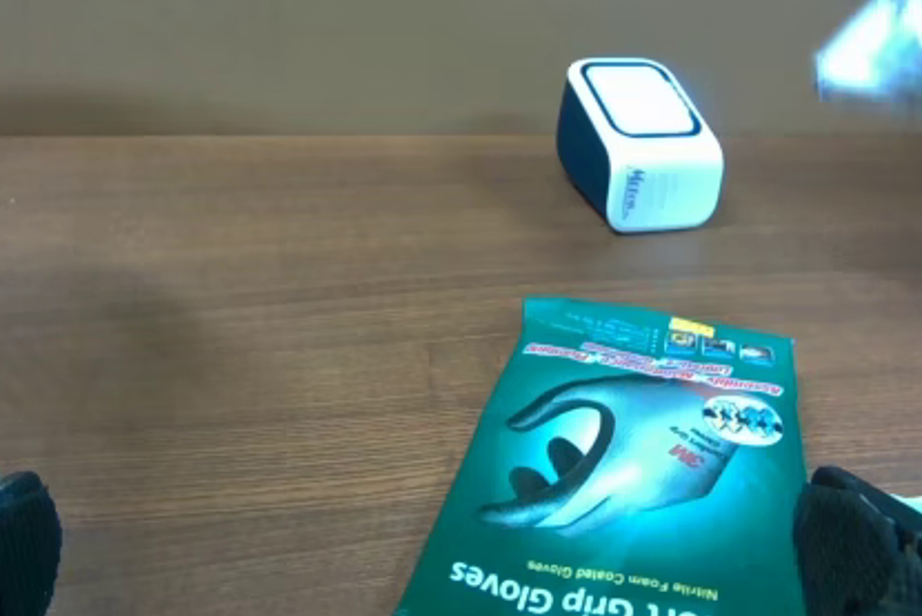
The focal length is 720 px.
Along the direction of approach, how far does the green glove pack at (609,550) lie ahead of the tips?
A) 11.3 cm B) 34.8 cm C) 19.8 cm D) 6.4 cm
Answer:
A) 11.3 cm
how far is the green glove pack at (609,550) off the gripper centerline, left or right?
A) right: 6.4 cm B) left: 6.4 cm
Answer:
A) right: 6.4 cm
Sideways move to line up with the white barcode scanner at (638,145), please.
A) left: 13.6 cm B) right: 13.6 cm
Answer:
B) right: 13.6 cm
Along the line the hand is pointing, how far ahead of the fingertips does the white barcode scanner at (638,145) lie?
A) 39.2 cm B) 76.1 cm
Answer:
A) 39.2 cm
State the up/down offset of the green glove pack at (609,550) from the gripper's pointing line in the tool frame.
A) down: 13.4 cm B) up: 13.4 cm
Answer:
A) down: 13.4 cm
